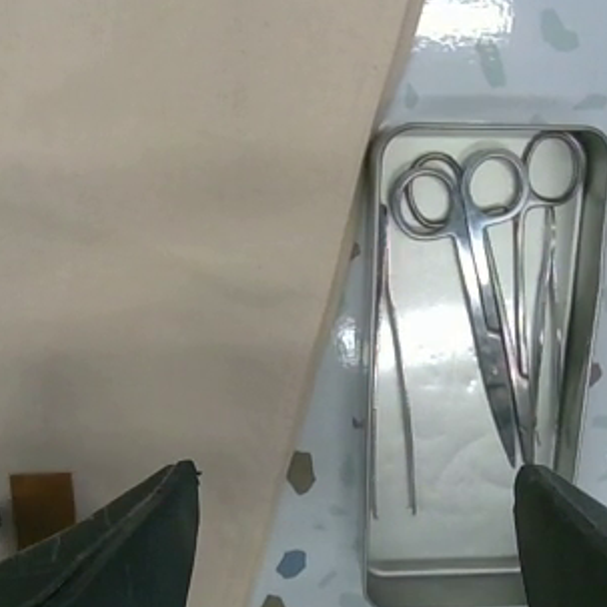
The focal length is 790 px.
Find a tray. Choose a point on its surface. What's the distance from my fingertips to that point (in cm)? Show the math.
Where the fingertips would meet: pixel (355, 484), depth ≈ 14.9 cm
Tray: pixel (457, 545), depth ≈ 36.2 cm
Ahead = object depth - fingertip depth = 36.2 - 14.9 = 21.3 cm
Right of the fingertips ≈ 4.5 cm
Down from the fingertips ≈ 5.4 cm
Distance = √(ahead² + right² + down²) = √(21.3² + 4.5² + 5.4²) = 22.4 cm
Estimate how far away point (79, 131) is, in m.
0.286
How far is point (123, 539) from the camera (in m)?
0.104
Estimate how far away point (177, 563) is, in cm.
13.2
